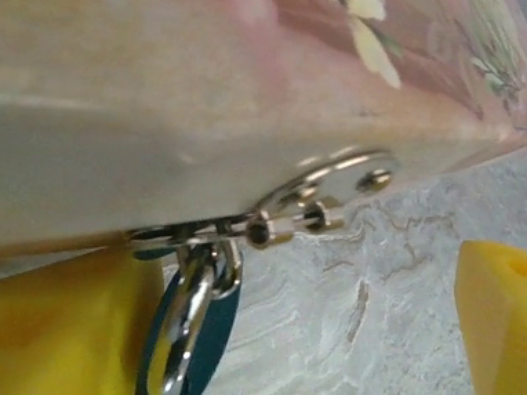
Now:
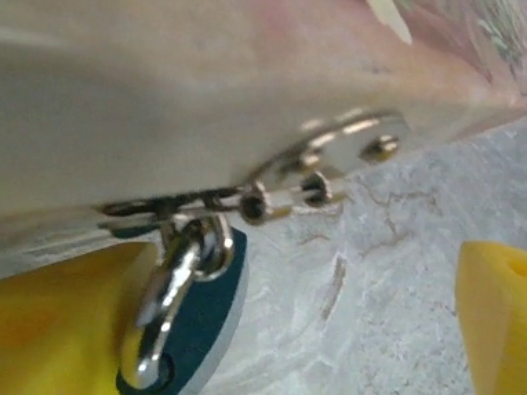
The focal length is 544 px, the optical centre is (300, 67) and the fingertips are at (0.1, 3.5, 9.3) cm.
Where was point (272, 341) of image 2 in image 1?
[302, 363]
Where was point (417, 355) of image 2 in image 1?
[437, 376]
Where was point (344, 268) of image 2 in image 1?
[366, 292]
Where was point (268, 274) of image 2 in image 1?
[297, 299]
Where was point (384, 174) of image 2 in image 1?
[402, 200]
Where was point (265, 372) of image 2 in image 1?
[297, 392]
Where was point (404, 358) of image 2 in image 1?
[426, 379]
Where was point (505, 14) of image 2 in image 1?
[503, 49]
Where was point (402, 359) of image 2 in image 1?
[423, 380]
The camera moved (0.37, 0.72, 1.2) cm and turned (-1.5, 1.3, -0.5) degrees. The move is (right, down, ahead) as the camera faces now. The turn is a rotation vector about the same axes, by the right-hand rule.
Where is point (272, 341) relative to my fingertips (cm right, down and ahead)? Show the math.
Match in image 1: (302, 363)
Lens distortion: small
Corrected for the turn = (302, 363) rotated by (1.5, -1.3, 0.5) degrees = (287, 345)
Disparity in x = 287 - 272 = 15 px
Pixels from centre = 287 - 300 = -13 px
Depth = (focal length · move right - pixels from centre · move ahead) / disparity = (544 · 0.37 - (-13) · 1.2) / 15 = (201.28 - (-15.6)) / 15 = 216.88 / 15 = 14.5 cm
Right of the camera = (x - centre x) · depth / focal length = (272 - 300) · 14.5 / 544 = -0.7 cm
Down from the camera = (y - centre y) · depth / focal length = (341 - 67) · 14.5 / 544 = 7.3 cm
From the fingertips = (right, down, depth) - fingertips = (-0.7, 7.3, 14.5) - (0.1, 3.5, 9.3) = (-0.8, 3.8, 5.2) cm
Would closing now pinch that exact spot? no
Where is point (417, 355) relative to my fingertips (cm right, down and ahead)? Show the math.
Match in image 1: (437, 376)
Lens distortion: small
Corrected for the turn = (437, 376) rotated by (1.5, -1.3, 0.5) degrees = (420, 357)
Disparity in x = 420 - 417 = 3 px, too small to triangulate
Depth ≈ 19.3 cm
Right of the camera ≈ 4.2 cm
Down from the camera ≈ 10.4 cm
From the fingertips = (right, down, depth) - fingertips = (4.2, 10.4, 19.3) - (0.1, 3.5, 9.3) = (4.1, 6.9, 10.0) cm
Would closing now pinch that exact spot? no
